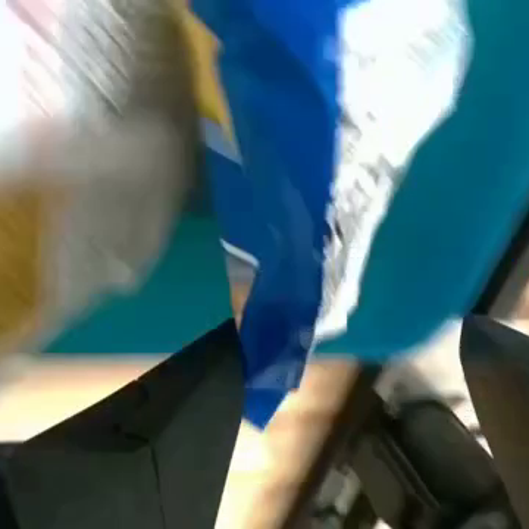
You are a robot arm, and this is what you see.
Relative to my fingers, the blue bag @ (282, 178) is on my left.
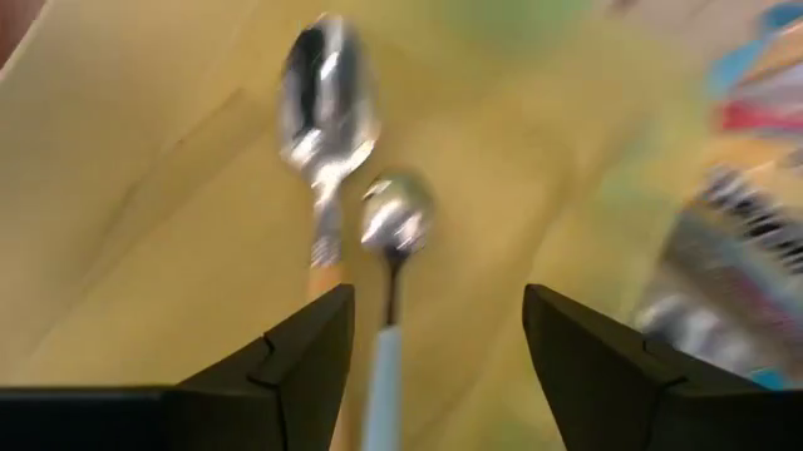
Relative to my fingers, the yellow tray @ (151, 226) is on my left.
